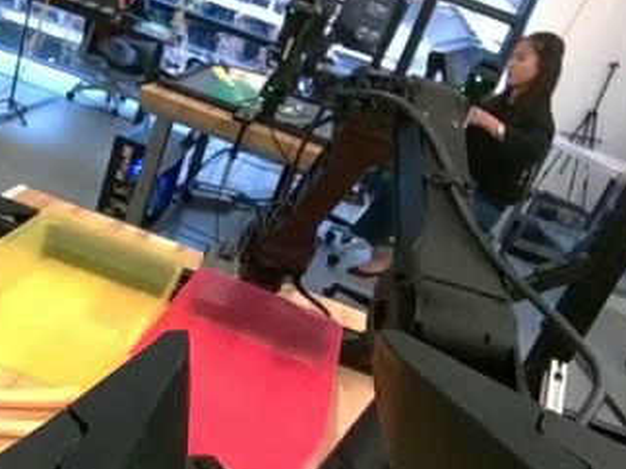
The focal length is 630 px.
| closer to viewer pixel (229, 33) vs pixel (57, 334) | pixel (57, 334) |
| pixel (80, 117) depth value | 4.3 meters |
| pixel (175, 227) distance to camera | 2.9 meters |
| range to pixel (167, 37) | 4.0 meters |
| pixel (179, 283) depth value | 0.8 meters |
| 3D distance between pixel (80, 117) and pixel (68, 438) | 4.6 meters |
